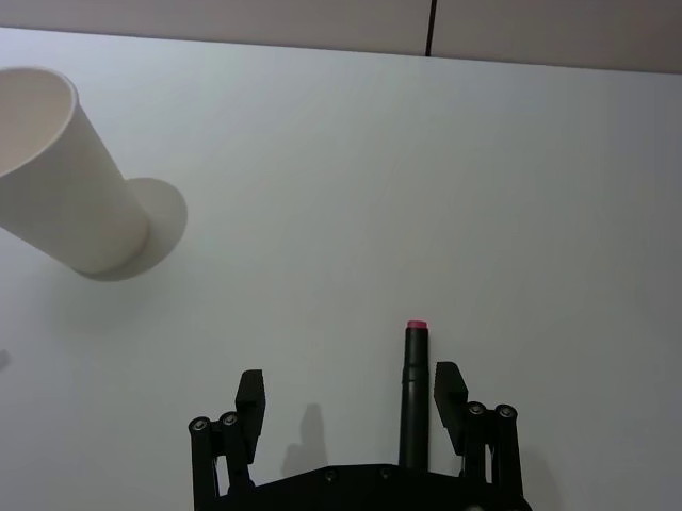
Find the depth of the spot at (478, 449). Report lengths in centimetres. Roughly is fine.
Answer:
14
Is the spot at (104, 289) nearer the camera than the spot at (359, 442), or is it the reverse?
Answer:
spot at (359, 442)
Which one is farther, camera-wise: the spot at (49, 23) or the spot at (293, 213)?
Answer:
spot at (49, 23)
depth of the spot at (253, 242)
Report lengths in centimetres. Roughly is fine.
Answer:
31
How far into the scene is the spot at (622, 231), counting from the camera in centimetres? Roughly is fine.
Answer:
29
